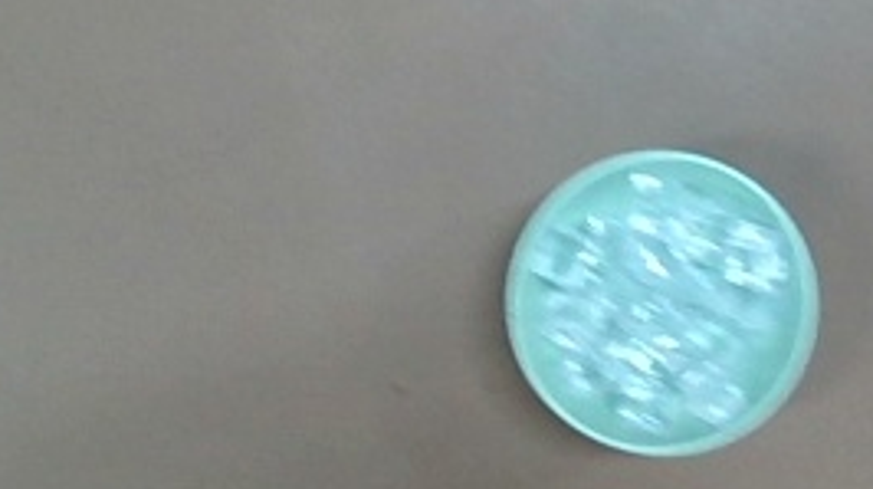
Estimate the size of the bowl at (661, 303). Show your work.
True size ≈ 13.8 cm
Edges: (552, 192), (772, 413)
Size in the image = √((772 − 552)² + (413 − 192)²) = 312 px
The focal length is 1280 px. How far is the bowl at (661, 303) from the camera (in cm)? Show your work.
Distance = focal length × true size / size in the image = 1280 × 13.8 / 312 = 56.6 cm
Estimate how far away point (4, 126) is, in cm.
59.1
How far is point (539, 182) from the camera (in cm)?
60.5
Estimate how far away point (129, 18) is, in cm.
59.1
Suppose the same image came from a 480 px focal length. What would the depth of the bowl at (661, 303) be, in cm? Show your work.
Distance = focal length × true size / size in the image = 480 × 13.8 / 312 = 21.2 cm
